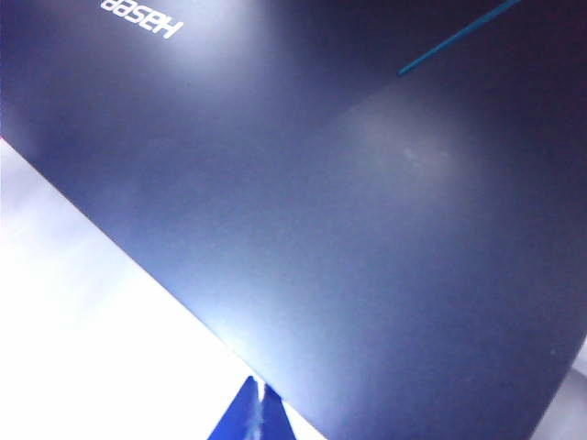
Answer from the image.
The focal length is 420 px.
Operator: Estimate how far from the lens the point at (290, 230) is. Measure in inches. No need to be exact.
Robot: 4 in or so.
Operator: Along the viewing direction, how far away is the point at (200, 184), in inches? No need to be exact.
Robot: That's 5 in.
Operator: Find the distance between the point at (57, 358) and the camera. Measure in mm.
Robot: Close to 195 mm.
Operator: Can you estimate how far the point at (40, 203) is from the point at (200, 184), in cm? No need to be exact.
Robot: Straight line: 18 cm.
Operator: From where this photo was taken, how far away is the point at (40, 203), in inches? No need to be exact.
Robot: Somewhere near 10 in.
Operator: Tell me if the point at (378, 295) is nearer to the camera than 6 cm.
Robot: No
